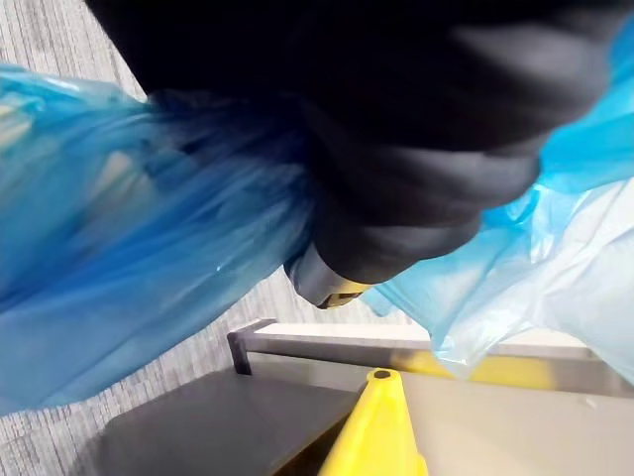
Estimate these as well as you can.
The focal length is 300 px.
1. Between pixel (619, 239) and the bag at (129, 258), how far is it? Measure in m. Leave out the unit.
0.206
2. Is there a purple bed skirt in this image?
nope
